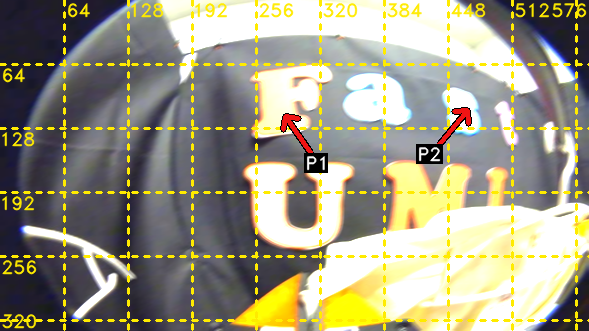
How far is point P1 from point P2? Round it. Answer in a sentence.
I get 29 inches.

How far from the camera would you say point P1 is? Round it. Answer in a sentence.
Its depth is about 24 inches.

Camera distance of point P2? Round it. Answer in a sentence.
The depth is 21 inches.

